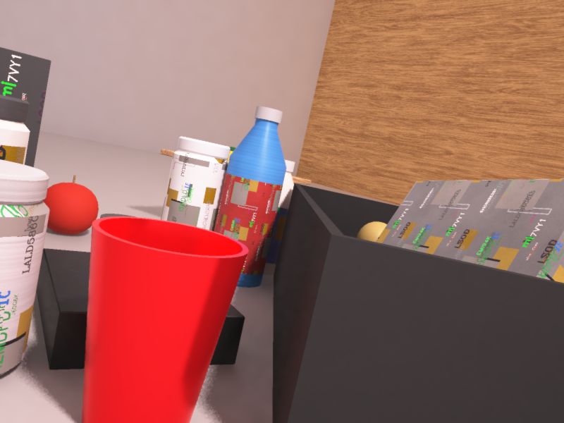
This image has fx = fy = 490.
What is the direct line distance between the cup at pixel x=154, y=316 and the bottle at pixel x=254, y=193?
About 0.320 m.
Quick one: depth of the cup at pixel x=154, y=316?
0.212 m, roughly.
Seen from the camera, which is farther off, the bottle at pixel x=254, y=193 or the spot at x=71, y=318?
The bottle at pixel x=254, y=193.
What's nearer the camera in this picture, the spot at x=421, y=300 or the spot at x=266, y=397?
The nearer one is the spot at x=421, y=300.
